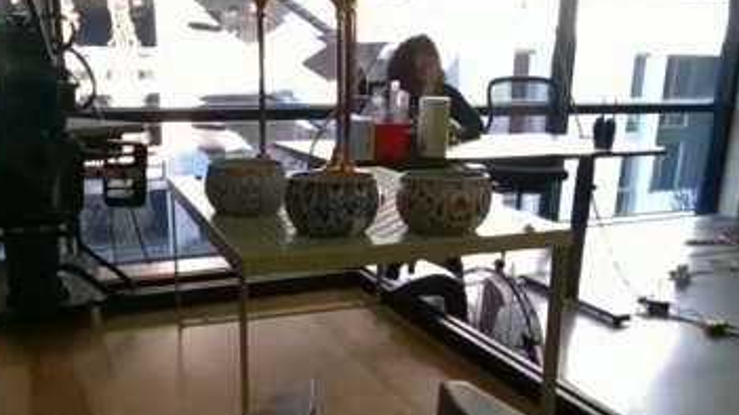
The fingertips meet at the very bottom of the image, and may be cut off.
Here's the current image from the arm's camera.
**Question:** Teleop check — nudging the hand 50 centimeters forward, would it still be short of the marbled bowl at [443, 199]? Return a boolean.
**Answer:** false

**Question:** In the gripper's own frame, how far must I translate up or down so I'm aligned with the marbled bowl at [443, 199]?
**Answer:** Go 4.3 centimeters down.

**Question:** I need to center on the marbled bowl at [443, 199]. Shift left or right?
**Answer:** Right, no doubt.

